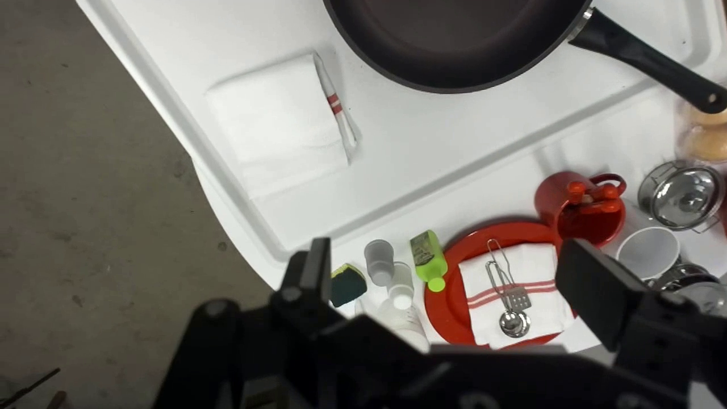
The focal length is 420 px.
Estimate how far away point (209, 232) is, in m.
1.41
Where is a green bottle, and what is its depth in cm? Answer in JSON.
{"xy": [429, 258], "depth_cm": 56.8}
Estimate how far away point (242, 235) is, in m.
0.63
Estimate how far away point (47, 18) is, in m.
1.12
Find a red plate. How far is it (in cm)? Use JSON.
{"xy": [440, 309], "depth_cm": 67.8}
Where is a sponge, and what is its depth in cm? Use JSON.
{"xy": [347, 284], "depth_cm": 65.6}
